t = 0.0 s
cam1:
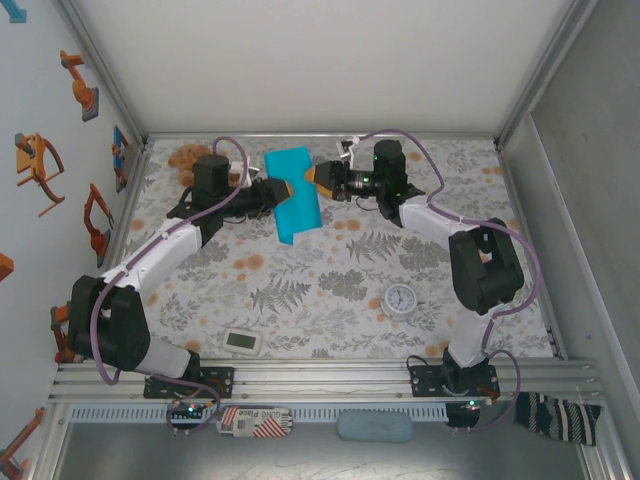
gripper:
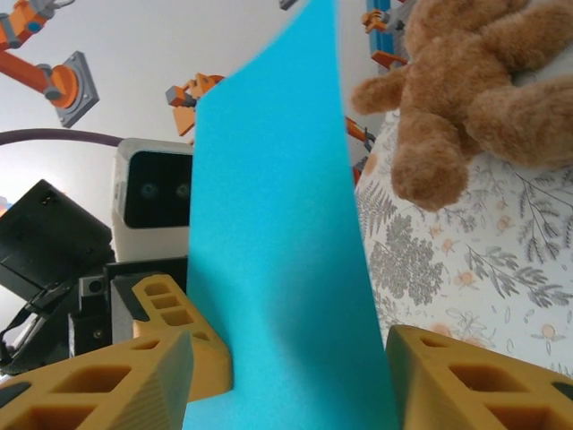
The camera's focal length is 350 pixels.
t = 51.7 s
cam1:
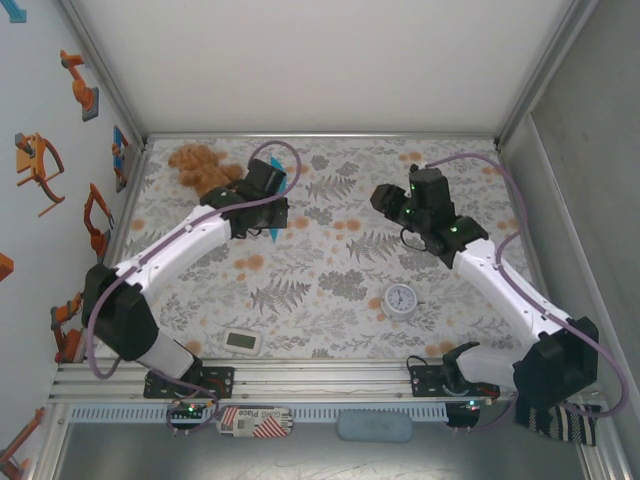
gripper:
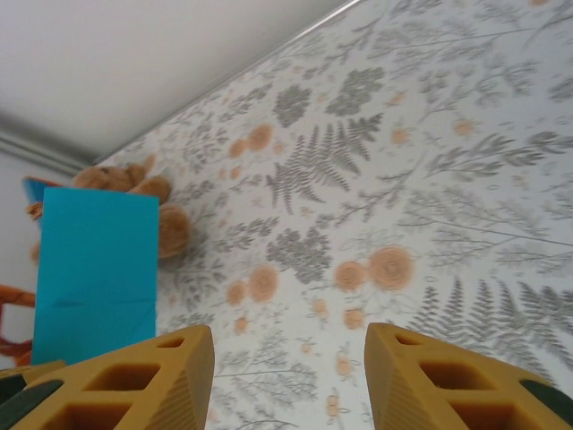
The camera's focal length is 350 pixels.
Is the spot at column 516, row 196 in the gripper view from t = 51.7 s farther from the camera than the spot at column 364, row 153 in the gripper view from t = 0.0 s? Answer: nope
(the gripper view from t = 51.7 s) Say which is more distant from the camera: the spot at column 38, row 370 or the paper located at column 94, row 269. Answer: the paper located at column 94, row 269
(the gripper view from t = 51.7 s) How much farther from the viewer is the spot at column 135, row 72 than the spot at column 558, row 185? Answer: 13.8 inches
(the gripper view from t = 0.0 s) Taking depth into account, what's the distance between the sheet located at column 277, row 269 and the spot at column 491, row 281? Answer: 11.0 inches
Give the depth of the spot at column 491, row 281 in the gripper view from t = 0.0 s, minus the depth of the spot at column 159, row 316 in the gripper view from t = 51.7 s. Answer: -6.8 inches
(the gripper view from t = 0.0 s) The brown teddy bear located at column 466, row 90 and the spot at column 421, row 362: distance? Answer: 12.8 inches
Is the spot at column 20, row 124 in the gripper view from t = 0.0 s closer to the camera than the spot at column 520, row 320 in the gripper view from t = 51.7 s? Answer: nope
